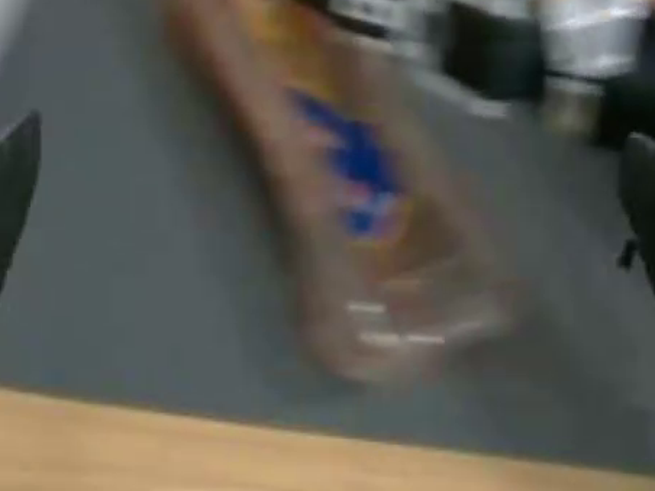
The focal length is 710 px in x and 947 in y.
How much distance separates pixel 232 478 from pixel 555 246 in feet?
0.808

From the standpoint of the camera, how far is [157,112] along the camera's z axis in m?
0.299

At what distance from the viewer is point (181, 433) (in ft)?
0.761

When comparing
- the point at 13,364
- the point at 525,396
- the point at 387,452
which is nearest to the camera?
the point at 13,364

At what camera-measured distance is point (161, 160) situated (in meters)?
0.287

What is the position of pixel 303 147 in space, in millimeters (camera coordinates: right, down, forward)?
(-10, -31, 294)

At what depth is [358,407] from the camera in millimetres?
277

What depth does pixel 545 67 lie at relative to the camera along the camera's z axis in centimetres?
27.8

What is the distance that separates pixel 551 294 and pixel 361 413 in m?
0.153

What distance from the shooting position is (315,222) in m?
0.280

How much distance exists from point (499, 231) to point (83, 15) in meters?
0.231

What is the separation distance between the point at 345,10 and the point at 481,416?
5.71 inches

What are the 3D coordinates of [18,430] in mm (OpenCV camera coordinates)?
(-91, 41, 205)

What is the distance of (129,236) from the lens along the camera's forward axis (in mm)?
260

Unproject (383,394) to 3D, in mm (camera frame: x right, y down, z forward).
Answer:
(22, 44, 287)

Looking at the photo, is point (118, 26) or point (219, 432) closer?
point (219, 432)

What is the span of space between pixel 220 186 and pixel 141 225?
0.141 feet

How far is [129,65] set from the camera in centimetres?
30.5

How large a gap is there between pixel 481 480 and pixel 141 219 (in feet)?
0.505

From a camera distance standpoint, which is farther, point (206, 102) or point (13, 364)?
point (206, 102)

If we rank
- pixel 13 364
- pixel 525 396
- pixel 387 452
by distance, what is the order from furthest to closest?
pixel 525 396 → pixel 387 452 → pixel 13 364

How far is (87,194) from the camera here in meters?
0.259

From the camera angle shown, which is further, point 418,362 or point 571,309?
point 571,309
